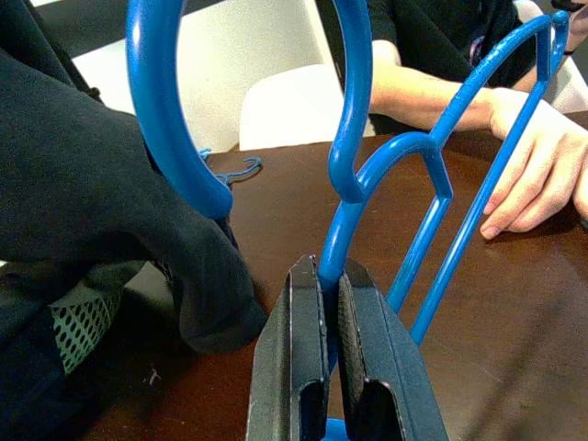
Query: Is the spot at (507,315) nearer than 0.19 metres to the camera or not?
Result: No.
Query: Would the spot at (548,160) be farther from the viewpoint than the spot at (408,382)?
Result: Yes.
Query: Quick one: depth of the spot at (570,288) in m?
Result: 0.257
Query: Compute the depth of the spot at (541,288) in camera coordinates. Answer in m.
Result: 0.263
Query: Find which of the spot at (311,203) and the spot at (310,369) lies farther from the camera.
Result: spot at (311,203)
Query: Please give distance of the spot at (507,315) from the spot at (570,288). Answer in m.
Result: 0.048
